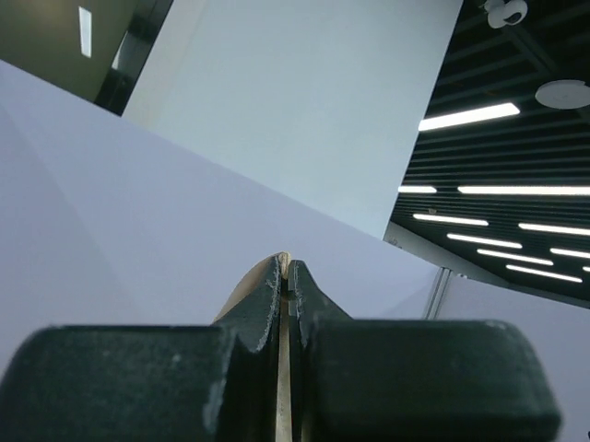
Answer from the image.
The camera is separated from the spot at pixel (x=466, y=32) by 161.3 centimeters.
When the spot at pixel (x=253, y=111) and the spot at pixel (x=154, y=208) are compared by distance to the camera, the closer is the spot at pixel (x=154, y=208).
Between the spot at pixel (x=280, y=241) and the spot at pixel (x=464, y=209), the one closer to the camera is the spot at pixel (x=280, y=241).
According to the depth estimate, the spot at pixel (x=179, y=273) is 74.6 centimeters from the camera.
